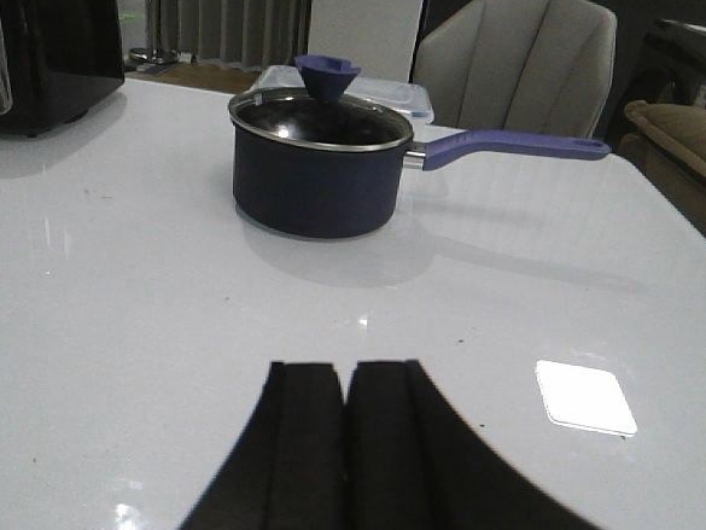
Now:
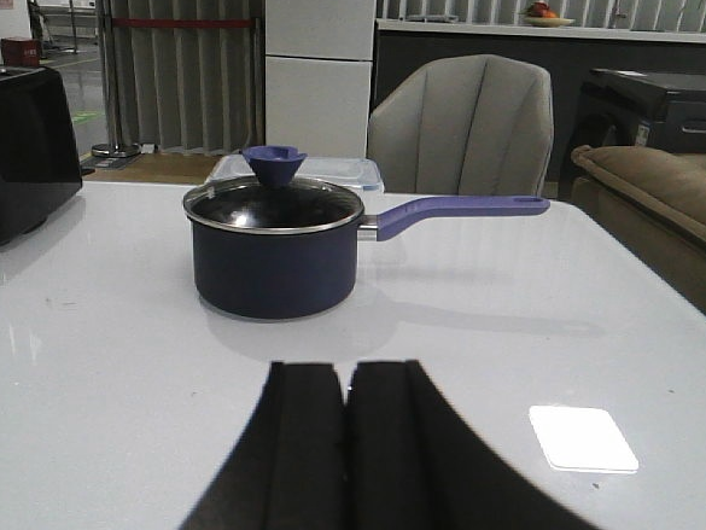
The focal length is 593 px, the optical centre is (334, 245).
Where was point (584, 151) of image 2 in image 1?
[639, 106]
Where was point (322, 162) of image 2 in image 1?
[371, 83]
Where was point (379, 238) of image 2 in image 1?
[425, 167]
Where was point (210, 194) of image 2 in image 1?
[257, 101]
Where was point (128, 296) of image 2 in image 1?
[165, 197]
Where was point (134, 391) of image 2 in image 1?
[168, 290]
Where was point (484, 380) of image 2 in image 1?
[517, 322]
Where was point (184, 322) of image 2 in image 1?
[219, 230]
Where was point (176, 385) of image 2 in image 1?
[210, 289]
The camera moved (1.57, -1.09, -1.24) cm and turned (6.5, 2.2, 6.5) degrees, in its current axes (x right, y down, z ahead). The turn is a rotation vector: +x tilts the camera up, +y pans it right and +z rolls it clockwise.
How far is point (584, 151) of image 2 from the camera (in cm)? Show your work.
Same point in image 1: (639, 106)
Lens distortion: small
Without the rotation = (639, 106) rotated by (-6.5, -2.2, -6.5) degrees = (591, 146)
Shift in x = 591 - 584 = 7 px, too small to triangulate
Depth by eye ≈ 205.9 cm
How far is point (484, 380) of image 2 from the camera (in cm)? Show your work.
Same point in image 1: (517, 322)
Lens distortion: small
Without the rotation = (517, 322) rotated by (-6.5, -2.2, -6.5) degrees = (507, 370)
Shift in x = 507 - 484 = 23 px
Pixels from centre = 507 - 334 = 173 px
Depth = (focal length · move right - pixels from centre · move ahead) / shift = (593 · 1.57 - 173 · (-1.24)) / 23 = (931.01 - (-214.52)) / 23 = 1145.53 / 23 = 49.8 cm
